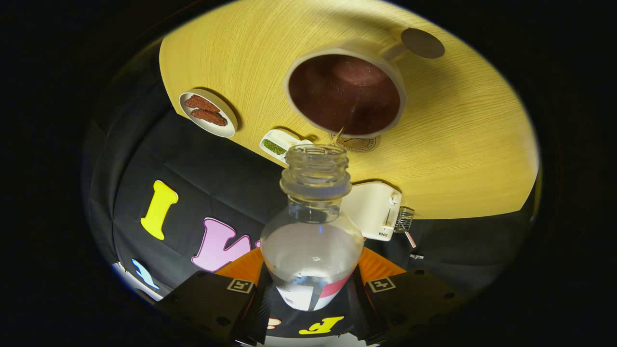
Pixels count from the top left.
Distance from camera to the white appliance near x=373, y=210 minus distance to the bottle near x=312, y=231: what is it?
Answer:
25.8 centimetres
In the actual world, the point at x=410, y=211 is how far from the round plate near x=208, y=115?
Answer:
72.2 centimetres
Estimate how far from the lens the round coaster near x=359, y=142 is.
Answer:
27.2 centimetres
Depth of the small white dish near x=280, y=144 from the viewer?
Answer:
37.0 centimetres
How far is the round plate near x=208, y=115 from where the picture was taken?
Answer:
29.8 centimetres
For the log: distance between the point at x=219, y=93 and the bottle near x=312, y=231?
Answer:
34.1 centimetres
